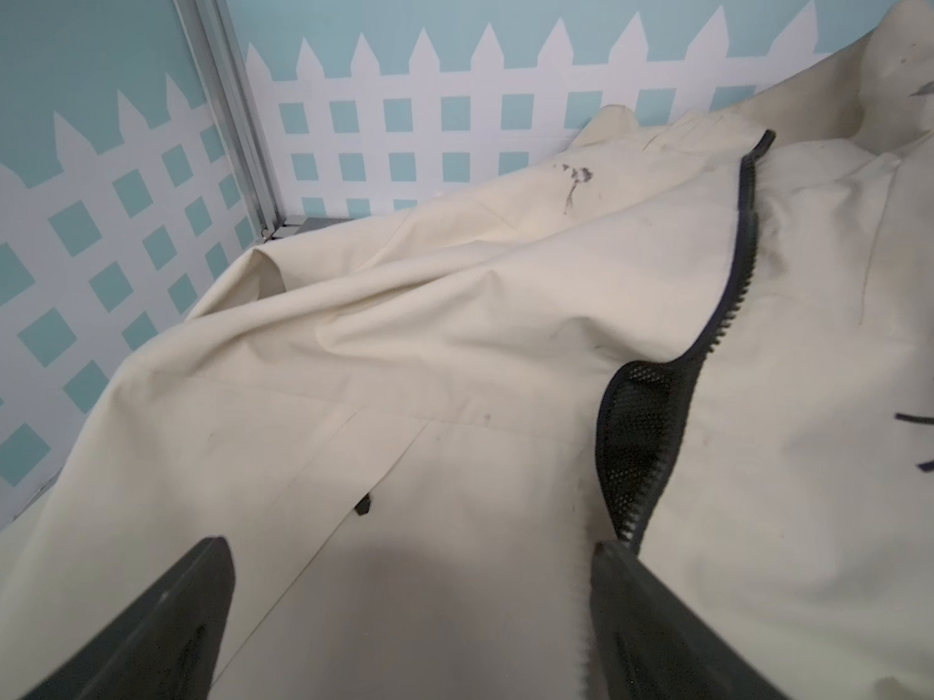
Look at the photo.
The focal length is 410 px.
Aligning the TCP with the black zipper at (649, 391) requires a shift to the right.
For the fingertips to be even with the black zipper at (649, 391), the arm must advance 108 mm.
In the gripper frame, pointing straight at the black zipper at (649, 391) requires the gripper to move down.
